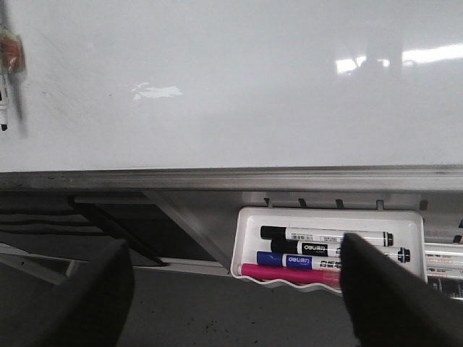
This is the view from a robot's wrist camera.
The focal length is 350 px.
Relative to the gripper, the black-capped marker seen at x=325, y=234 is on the right.
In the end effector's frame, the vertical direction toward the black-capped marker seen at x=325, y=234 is down.
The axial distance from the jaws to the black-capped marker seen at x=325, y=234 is 9.7 inches.
